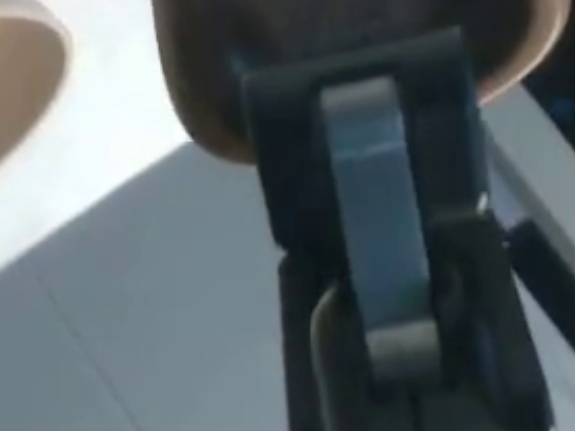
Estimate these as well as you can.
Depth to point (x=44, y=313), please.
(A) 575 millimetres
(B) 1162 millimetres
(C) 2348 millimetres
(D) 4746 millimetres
B

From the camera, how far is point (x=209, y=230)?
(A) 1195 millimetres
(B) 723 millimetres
A

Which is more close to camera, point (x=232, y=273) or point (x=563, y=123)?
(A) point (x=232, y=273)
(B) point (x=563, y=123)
A

